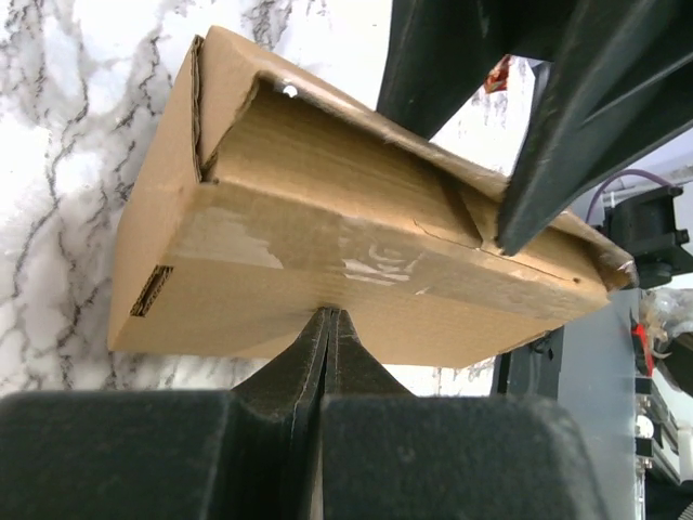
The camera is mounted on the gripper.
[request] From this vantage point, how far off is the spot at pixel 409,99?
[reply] 15 centimetres
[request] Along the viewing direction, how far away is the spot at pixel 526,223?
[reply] 12 centimetres
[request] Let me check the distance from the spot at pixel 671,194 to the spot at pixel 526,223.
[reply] 38 centimetres
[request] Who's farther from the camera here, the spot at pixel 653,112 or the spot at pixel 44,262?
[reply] the spot at pixel 44,262
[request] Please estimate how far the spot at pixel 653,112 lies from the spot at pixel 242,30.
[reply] 19 centimetres
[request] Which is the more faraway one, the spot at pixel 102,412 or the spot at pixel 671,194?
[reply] the spot at pixel 671,194
